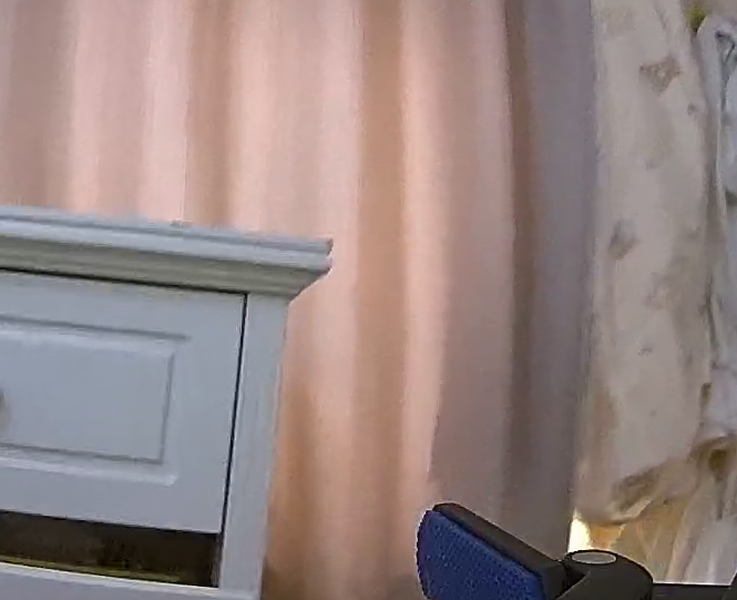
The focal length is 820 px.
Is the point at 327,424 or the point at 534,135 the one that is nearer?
the point at 327,424

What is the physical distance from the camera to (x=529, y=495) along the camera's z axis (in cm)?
120.7

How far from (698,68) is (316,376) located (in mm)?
818

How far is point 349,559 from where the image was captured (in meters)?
1.162

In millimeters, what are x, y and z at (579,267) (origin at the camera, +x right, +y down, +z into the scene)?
(331, -50, 1258)

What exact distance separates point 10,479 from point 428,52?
101.2 centimetres

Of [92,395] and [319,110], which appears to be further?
[319,110]

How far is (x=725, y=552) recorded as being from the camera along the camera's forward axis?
121.2 cm

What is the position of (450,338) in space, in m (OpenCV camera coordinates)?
(0.126, 0.058, 1.248)

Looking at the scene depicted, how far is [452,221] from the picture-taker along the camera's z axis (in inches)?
49.93

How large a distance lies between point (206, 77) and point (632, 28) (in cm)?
71.3

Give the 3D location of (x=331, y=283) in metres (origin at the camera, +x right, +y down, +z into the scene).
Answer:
(-0.053, -0.024, 1.203)

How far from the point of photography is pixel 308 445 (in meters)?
1.168

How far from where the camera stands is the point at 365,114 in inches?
49.53

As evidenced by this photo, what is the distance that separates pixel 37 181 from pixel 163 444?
0.653 meters

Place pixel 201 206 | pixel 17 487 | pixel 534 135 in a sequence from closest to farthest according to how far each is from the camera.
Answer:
pixel 17 487
pixel 201 206
pixel 534 135

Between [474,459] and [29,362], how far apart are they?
74.9 centimetres

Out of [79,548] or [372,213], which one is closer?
[79,548]

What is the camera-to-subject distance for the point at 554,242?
127.3 centimetres

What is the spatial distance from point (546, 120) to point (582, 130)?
0.062 m

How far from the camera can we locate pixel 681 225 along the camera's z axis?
118.3cm

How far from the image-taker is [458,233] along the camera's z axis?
1.262 m

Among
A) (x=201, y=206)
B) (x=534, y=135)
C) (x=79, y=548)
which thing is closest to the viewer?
(x=79, y=548)
